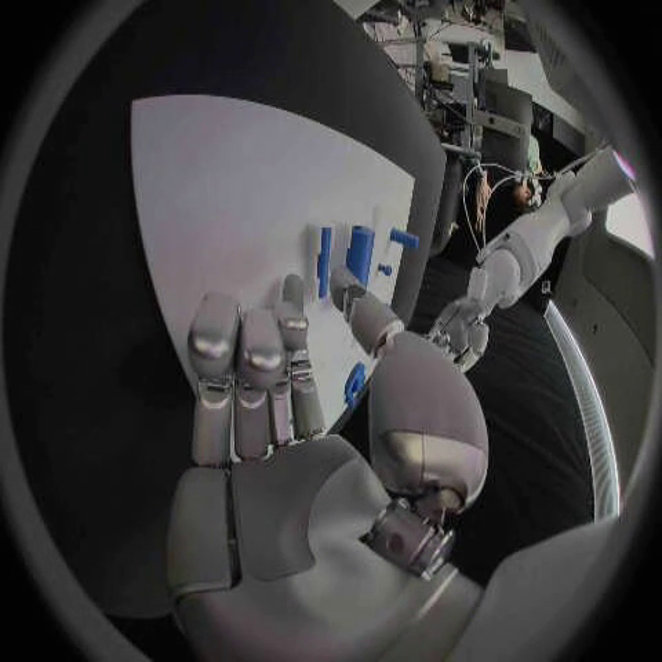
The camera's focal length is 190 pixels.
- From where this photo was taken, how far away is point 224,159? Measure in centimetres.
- approximately 7.5 cm
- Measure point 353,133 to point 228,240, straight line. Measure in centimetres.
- approximately 14.7 cm
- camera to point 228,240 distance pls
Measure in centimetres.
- approximately 9.6 cm
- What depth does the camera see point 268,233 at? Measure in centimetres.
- approximately 11.6 cm
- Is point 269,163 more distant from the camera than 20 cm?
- no
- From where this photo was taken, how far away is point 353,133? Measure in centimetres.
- approximately 14.1 cm
